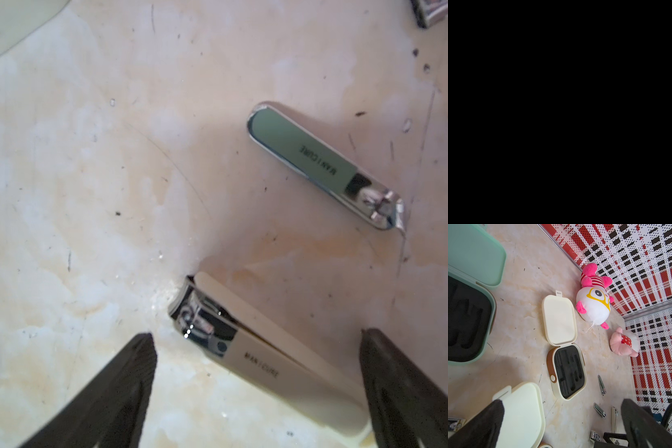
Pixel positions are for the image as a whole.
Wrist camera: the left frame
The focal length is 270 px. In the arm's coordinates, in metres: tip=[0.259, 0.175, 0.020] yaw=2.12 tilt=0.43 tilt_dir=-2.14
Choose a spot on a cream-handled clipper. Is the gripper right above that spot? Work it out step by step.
Cream-handled clipper: at (267, 366)
Going straight down, the gripper lands at: (259, 338)
Error right in the picture ≈ 0.004 m
Error up in the picture ≈ -0.012 m
Picture right, in the arm's axes = (cos(yaw), sin(yaw)) = (cos(2.12), sin(2.12)) = (-0.522, 0.853)
Picture up, in the arm's axes = (-sin(yaw), cos(yaw)) = (-0.853, -0.522)
Move = error right * picture right + error up * picture up = 0.004 * (-0.522, 0.853) + (-0.012) * (-0.853, -0.522) = (0.008, 0.010) m
Goal = tip + move = (0.259, 0.175) + (0.008, 0.010) = (0.267, 0.185) m
Length of the move = sqrt(0.008^2 + 0.010^2) = 0.013 m
Lined up (within 0.02 m)? 0.013 < 0.02, so yes
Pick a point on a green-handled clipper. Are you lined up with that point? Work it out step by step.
Green-handled clipper: at (321, 167)
Going straight down, the gripper lands at: (259, 338)
Error right in the picture ≈ 0.022 m
Error up in the picture ≈ 0.061 m
Picture right, in the arm's axes = (cos(yaw), sin(yaw)) = (cos(2.12), sin(2.12)) = (-0.522, 0.853)
Picture up, in the arm's axes = (-sin(yaw), cos(yaw)) = (-0.853, -0.522)
Move = error right * picture right + error up * picture up = 0.022 * (-0.522, 0.853) + 0.061 * (-0.853, -0.522) = (-0.064, -0.013) m
Goal = tip + move = (0.259, 0.175) + (-0.064, -0.013) = (0.195, 0.162) m
Length of the move = sqrt((-0.064)^2 + (-0.013)^2) = 0.065 m
Lined up (within 0.02 m)? 0.065 >= 0.02, so no
